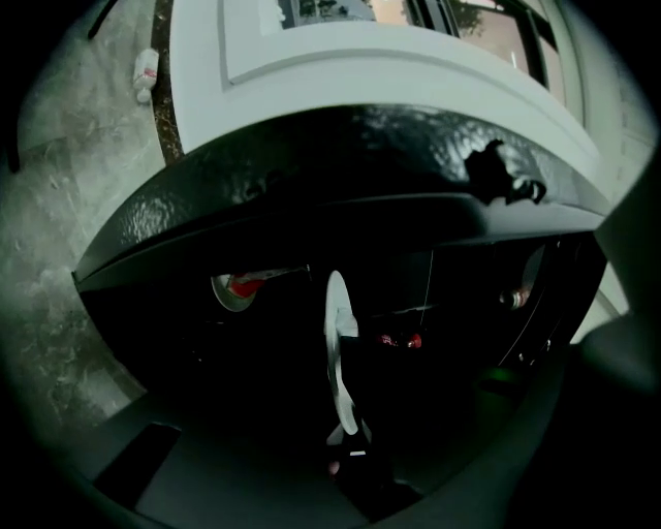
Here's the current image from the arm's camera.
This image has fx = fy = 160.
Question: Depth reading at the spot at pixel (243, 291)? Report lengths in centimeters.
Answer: Close to 26.7 cm.

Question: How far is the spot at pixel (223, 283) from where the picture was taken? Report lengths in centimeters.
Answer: The spot at pixel (223, 283) sits about 23.9 cm away.

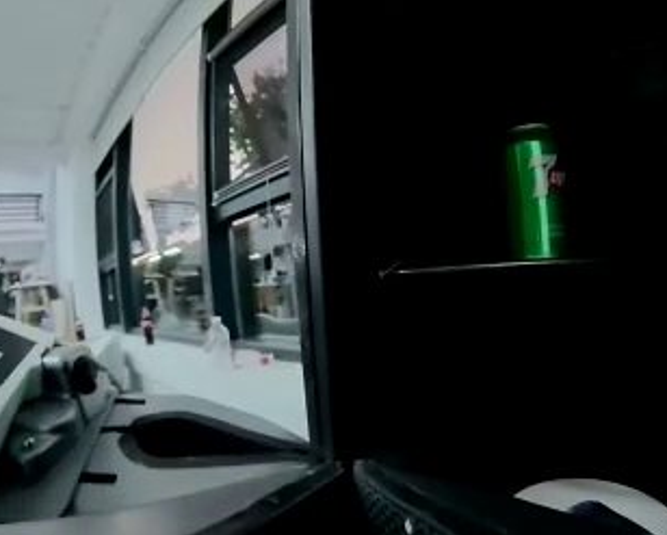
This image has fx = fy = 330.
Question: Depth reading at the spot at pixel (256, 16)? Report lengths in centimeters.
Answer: Close to 128.3 cm.

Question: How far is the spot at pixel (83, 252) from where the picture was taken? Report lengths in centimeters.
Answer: The spot at pixel (83, 252) sits about 306.8 cm away.

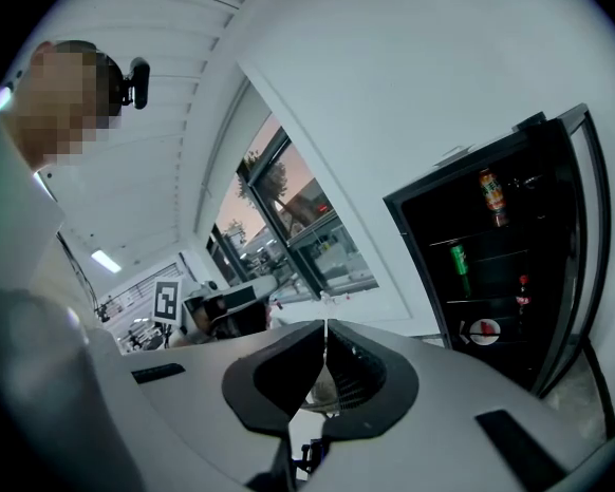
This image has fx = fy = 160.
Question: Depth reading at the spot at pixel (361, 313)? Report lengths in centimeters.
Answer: Close to 110.1 cm.

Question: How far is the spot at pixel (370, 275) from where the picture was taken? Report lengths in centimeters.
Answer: The spot at pixel (370, 275) sits about 132.2 cm away.

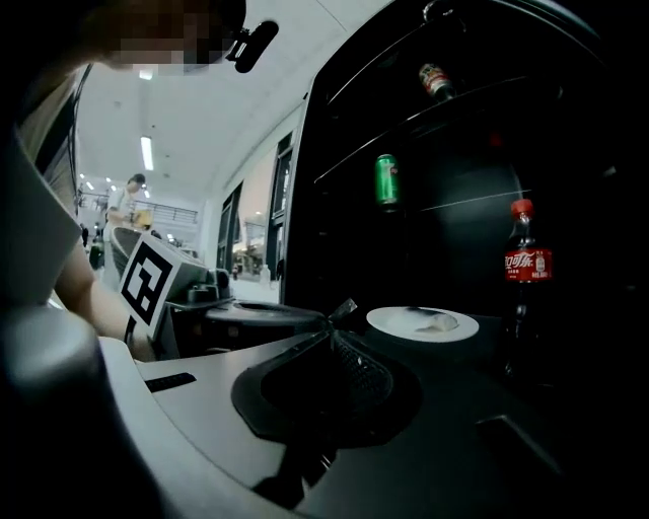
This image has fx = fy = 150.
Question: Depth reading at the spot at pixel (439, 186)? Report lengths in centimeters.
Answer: Close to 25.1 cm.

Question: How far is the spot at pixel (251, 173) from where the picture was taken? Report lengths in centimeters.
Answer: The spot at pixel (251, 173) sits about 217.8 cm away.

